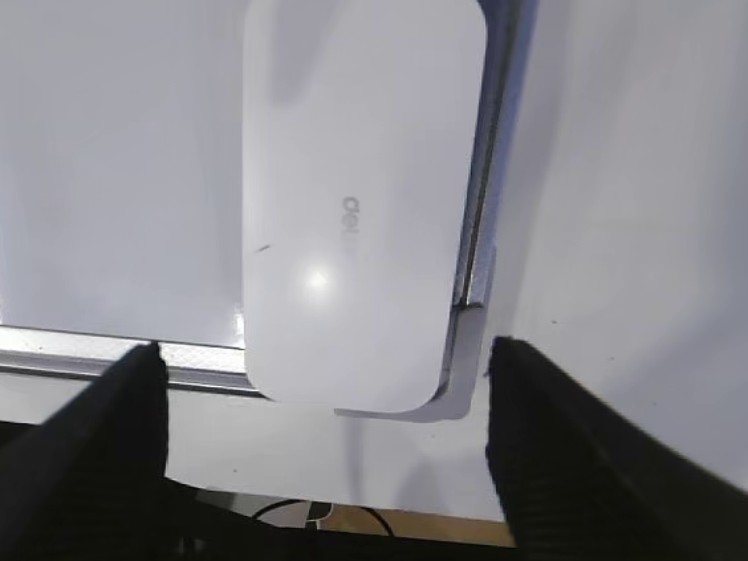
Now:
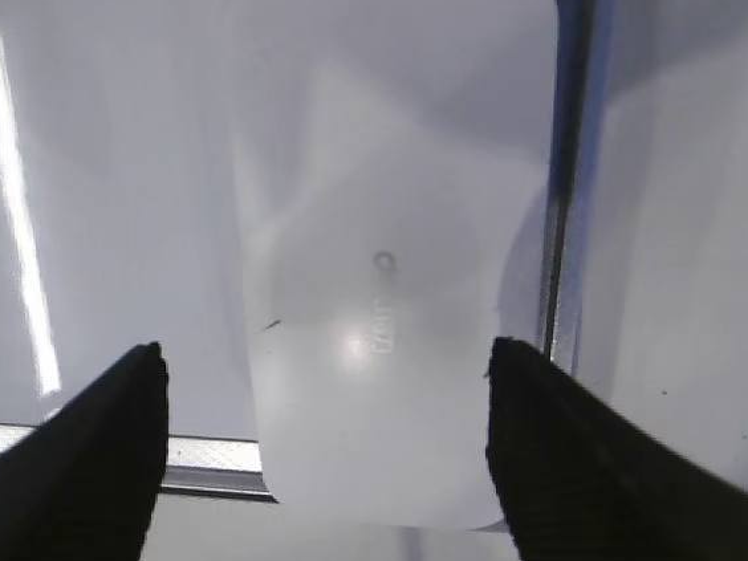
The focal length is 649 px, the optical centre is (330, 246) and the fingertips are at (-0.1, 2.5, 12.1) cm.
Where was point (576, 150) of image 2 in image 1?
[496, 130]
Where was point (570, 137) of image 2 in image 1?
[494, 121]
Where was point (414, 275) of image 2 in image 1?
[375, 218]
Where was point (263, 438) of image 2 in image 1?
[249, 345]
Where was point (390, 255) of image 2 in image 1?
[356, 200]
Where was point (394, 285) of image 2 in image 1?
[358, 224]
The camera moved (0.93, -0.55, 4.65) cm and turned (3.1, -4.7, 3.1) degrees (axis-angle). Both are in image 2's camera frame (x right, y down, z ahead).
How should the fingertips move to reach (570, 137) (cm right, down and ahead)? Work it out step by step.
Match in image 1: (494, 121)
Lens distortion: small
Without the rotation = (494, 121) rotated by (-3.1, 4.7, -3.1) degrees = (544, 144)
Shift in x = 544 - 570 = -26 px
Pixels from centre = 544 - 330 = 214 px
Depth = (focal length * move right - pixels from centre * move ahead) / shift = (649 * 0.93 - 214 * 4.65) / (-26) = (603.57 - 995.1) / (-26) = -391.53 / (-26) = 15.1 cm
Right of the camera = (x - centre x) * depth / focal length = (570 - 330) * 15.1 / 649 = 5.6 cm
Down from the camera = (y - centre y) * depth / focal length = (137 - 246) * 15.1 / 649 = -2.5 cm
Offset = (right, down, depth) - fingertips = (5.6, -2.5, 15.1) - (-0.1, 2.5, 12.1) = (5.7, -5.0, 3.0) cm
Between the fingers? no
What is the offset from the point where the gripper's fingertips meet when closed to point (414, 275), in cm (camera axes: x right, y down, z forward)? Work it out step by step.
Match in image 1: (375, 218)
Lens distortion: small
Without the rotation = (375, 218) rotated by (-3.1, 4.7, -3.1) degrees = (428, 249)
Shift in y = 249 - 275 = -26 px
Pixels from centre = 249 - 246 = 3 px
Depth = (focal length * move down - pixels from centre * move ahead) / shift = (649 * (-0.55) - 3 * 4.65) / (-26) = (-356.95 - 13.95) / (-26) = -370.9 / (-26) = 14.3 cm
Right of the camera = (x - centre x) * depth / focal length = (414 - 330) * 14.3 / 649 = 1.9 cm
Down from the camera = (y - centre y) * depth / focal length = (275 - 246) * 14.3 / 649 = 0.6 cm
Offset = (right, down, depth) - fingertips = (1.9, 0.6, 14.3) - (-0.1, 2.5, 12.1) = (2.0, -1.9, 2.2) cm
Between the fingers? no
